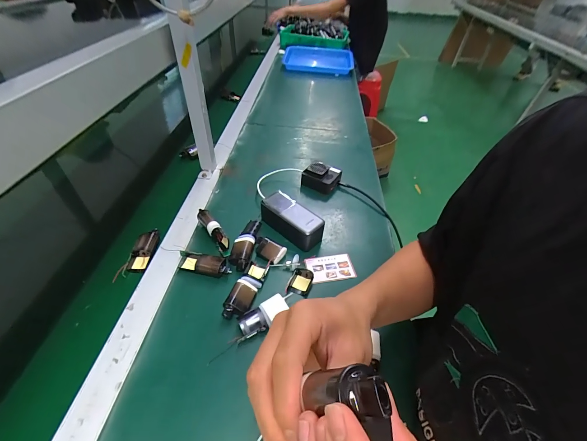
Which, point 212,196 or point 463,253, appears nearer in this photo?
point 463,253

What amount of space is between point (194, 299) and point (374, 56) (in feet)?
7.925

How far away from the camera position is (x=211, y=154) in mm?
674

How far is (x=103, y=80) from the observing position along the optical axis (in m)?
0.631

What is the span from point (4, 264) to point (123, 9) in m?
0.892

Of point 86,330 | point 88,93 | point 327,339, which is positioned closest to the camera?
point 327,339

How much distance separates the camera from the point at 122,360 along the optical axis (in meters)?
0.379

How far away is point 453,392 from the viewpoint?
0.261 metres

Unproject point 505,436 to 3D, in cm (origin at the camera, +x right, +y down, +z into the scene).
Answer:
(15.7, 16.0, 20.7)

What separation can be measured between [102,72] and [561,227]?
80.8 centimetres

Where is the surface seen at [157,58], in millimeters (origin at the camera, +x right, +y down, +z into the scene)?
(-265, -316, 543)

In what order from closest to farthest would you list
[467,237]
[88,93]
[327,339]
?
[327,339]
[467,237]
[88,93]

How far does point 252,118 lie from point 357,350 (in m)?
0.866

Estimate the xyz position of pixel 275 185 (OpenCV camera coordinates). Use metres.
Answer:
(-0.043, -0.083, 0.665)

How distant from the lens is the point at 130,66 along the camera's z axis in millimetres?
588

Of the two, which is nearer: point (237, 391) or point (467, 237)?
point (467, 237)

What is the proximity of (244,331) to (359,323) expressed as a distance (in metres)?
0.236

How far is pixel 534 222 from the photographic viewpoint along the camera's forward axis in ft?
0.743

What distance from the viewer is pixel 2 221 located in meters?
0.898

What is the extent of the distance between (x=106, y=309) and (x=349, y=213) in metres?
0.589

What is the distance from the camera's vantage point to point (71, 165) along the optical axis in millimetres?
1400

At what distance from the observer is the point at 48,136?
0.738 m

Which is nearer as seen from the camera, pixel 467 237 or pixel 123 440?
pixel 467 237
